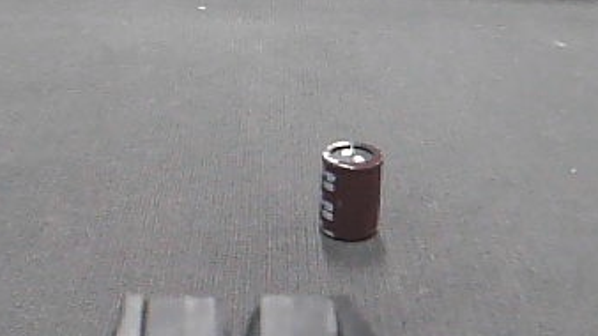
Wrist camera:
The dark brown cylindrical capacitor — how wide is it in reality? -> 0.027 m.
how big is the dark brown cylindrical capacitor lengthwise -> 0.048 m.
